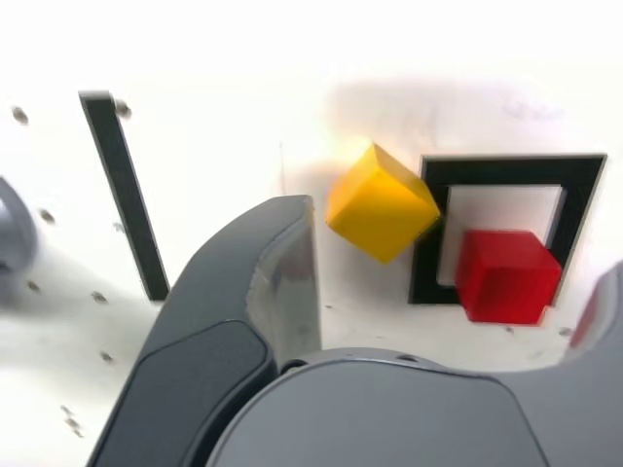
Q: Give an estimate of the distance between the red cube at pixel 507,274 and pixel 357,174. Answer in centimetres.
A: 9.5
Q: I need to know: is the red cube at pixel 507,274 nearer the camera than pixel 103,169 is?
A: yep
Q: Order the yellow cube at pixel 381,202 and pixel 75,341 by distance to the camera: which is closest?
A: yellow cube at pixel 381,202
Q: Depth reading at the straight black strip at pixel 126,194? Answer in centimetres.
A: 24.0
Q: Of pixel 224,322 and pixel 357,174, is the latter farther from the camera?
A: yep
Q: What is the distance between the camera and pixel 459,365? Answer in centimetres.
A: 28.9
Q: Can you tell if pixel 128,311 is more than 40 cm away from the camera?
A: nope
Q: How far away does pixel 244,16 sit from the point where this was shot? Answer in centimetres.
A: 18.5
